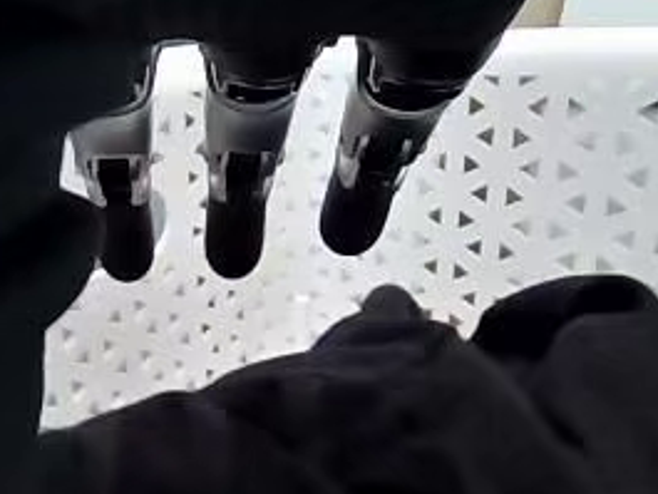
> Of the spot at pixel <294, 316> and the spot at pixel <356, 237>, which is a longer way from the camera?
the spot at pixel <294, 316>
> The spot at pixel <180, 23> is how far from the camera, in mm?
around 68 millimeters
> Kindly provide the distance between the spot at pixel <356, 237> and the spot at pixel <180, 23>. Use mm.
around 102 millimeters
> I'd like to know the distance between the spot at pixel <554, 274> and the spot at pixel <264, 90>. Use mm.
around 126 millimeters
> How far back from the lens is the spot at pixel <264, 90>, in mm?
around 123 millimeters
> Check which of the spot at pixel <554, 274> and the spot at pixel <383, 175> is farther from the camera.
the spot at pixel <554, 274>
> What's the distance to the spot at pixel <132, 112> from the camera position, in mm?
around 124 millimeters
> So how far is the spot at pixel <383, 175> from the spot at pixel <132, 112>, in mm?
around 51 millimeters
